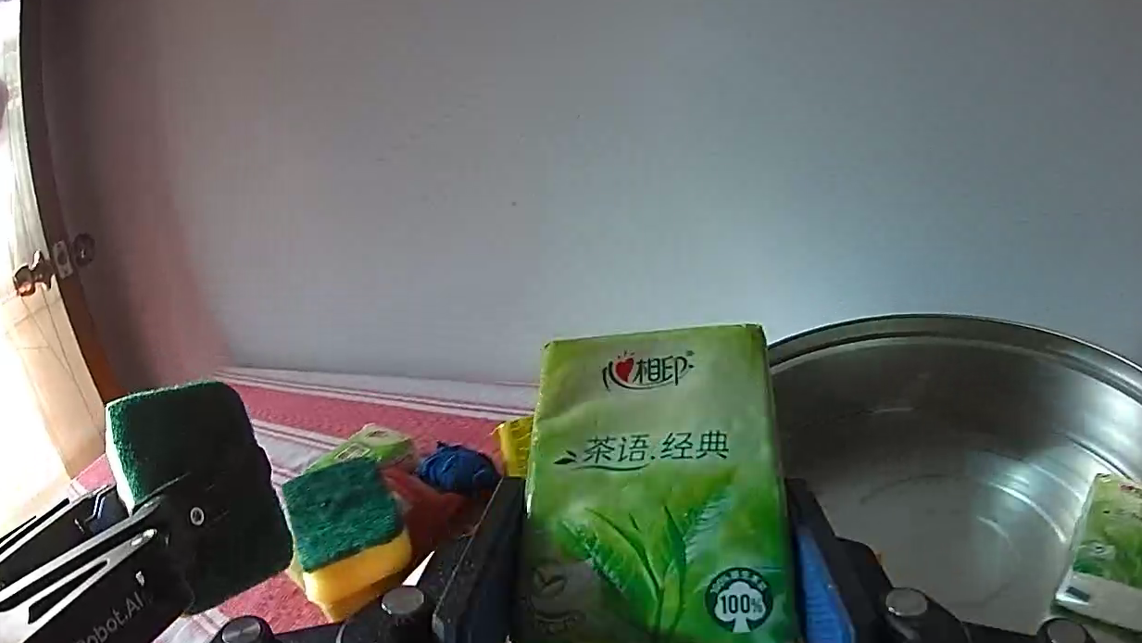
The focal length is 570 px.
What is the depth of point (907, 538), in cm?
25.0
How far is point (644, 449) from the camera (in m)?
0.112
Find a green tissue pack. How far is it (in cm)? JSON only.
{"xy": [656, 552], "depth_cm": 10.0}
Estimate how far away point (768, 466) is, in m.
0.108
